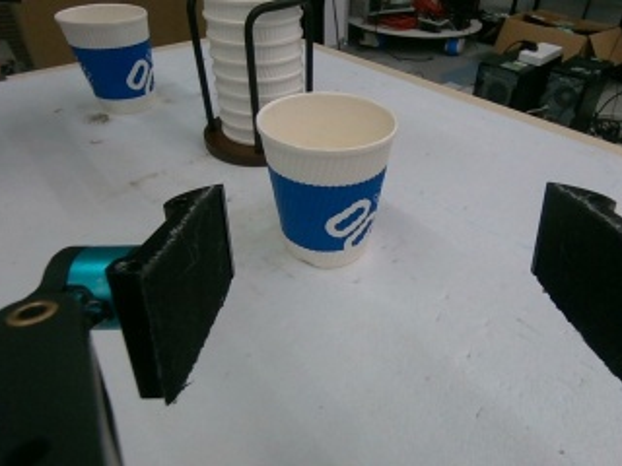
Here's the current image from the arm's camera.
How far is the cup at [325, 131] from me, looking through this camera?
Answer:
273 mm
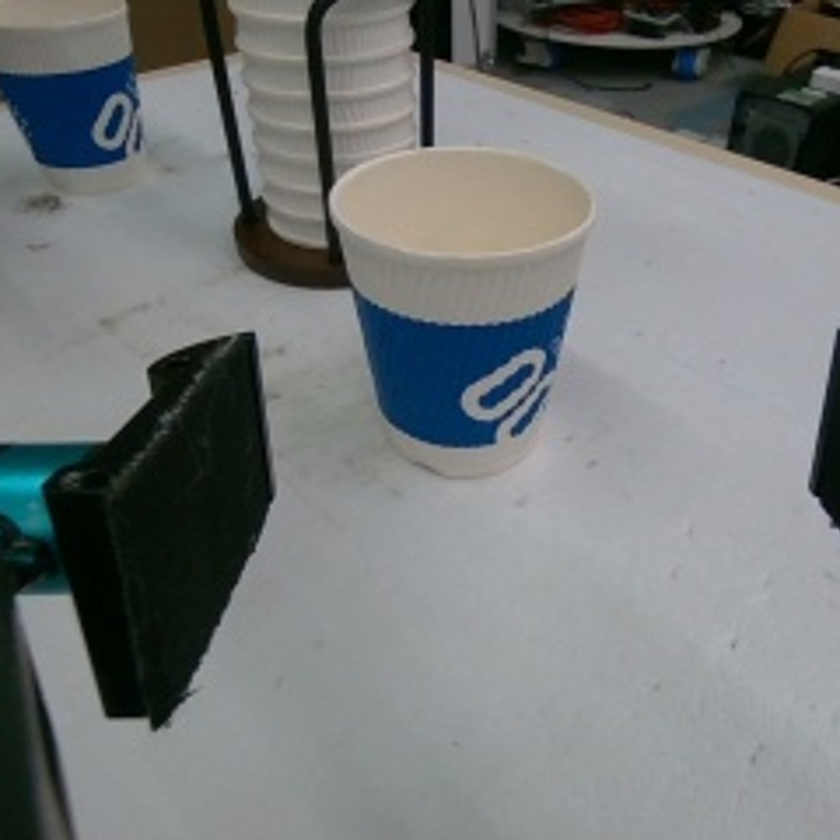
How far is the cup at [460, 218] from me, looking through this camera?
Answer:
261 mm
